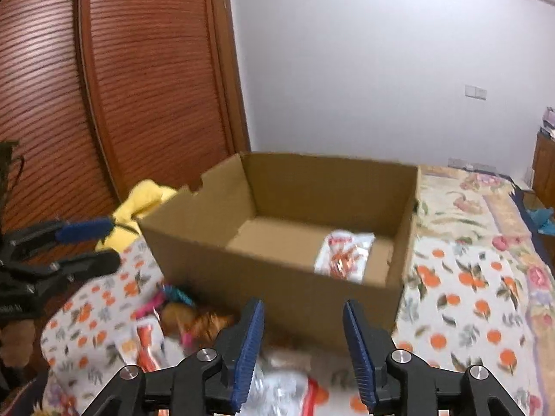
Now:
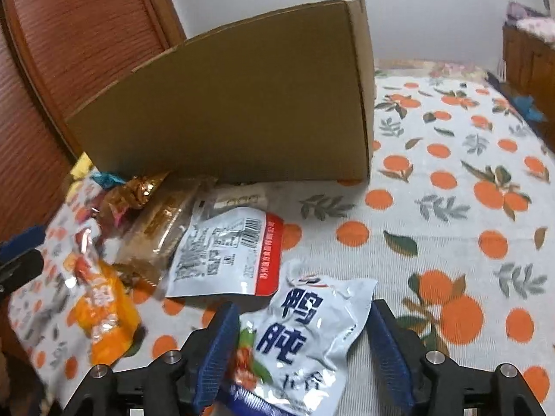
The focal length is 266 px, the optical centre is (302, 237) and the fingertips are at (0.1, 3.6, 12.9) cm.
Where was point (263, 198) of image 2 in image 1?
[308, 365]
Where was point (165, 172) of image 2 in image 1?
[229, 313]
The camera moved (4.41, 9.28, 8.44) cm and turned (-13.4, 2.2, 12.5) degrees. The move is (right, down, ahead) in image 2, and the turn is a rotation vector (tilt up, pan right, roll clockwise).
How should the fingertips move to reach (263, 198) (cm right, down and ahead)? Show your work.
In image 1: (308, 365)
Lens distortion: too large to triangulate
Depth by eye ≈ 17.7 cm
Right of the camera = (x - centre x) × depth / focal length = (263 - 302) × 17.7 / 266 = -2.6 cm
Down from the camera = (y - centre y) × depth / focal length = (198 - 237) × 17.7 / 266 = -2.6 cm
From the fingertips = (right, down, depth) - fingertips = (-2.6, -2.6, 17.7) - (0.1, 3.6, 12.9) = (-2.7, -6.2, 4.8) cm
Between the fingers? no
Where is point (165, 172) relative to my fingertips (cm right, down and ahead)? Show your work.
In image 1: (229, 313)
Lens distortion: too large to triangulate
Depth by eye ≈ 20.6 cm
Right of the camera ≈ -12.0 cm
Down from the camera ≈ -5.7 cm
From the fingertips = (right, down, depth) - fingertips = (-12.0, -5.7, 20.6) - (0.1, 3.6, 12.9) = (-12.1, -9.3, 7.7) cm
Between the fingers? no
